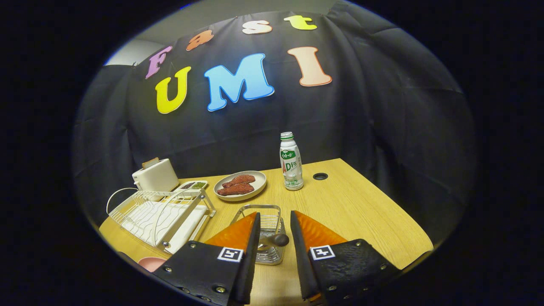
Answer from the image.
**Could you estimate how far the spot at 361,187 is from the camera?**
35.1 cm

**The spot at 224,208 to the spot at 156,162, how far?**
46.6 cm

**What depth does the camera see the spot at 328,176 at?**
47.2 cm

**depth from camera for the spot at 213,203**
40.9 cm

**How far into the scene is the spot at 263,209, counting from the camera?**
35.1 cm

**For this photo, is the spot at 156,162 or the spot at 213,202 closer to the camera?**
The spot at 213,202

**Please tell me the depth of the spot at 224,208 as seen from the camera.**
38.1 cm

